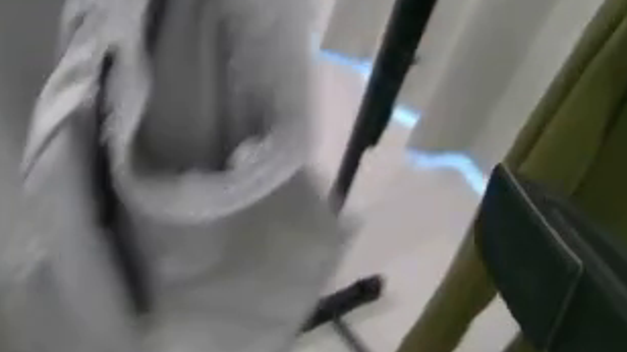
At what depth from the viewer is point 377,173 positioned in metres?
1.56

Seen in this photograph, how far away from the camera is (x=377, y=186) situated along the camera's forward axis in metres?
1.53

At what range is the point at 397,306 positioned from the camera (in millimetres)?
1314

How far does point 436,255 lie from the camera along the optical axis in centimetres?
143.1

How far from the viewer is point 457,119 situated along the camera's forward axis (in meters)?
1.57

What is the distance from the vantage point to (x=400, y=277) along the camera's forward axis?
53.82 inches

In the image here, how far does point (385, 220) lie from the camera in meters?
1.47

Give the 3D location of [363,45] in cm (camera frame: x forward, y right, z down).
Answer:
(177.9, 11.9, -33.8)

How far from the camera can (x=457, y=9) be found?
1.50 m

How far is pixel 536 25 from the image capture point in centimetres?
139.6
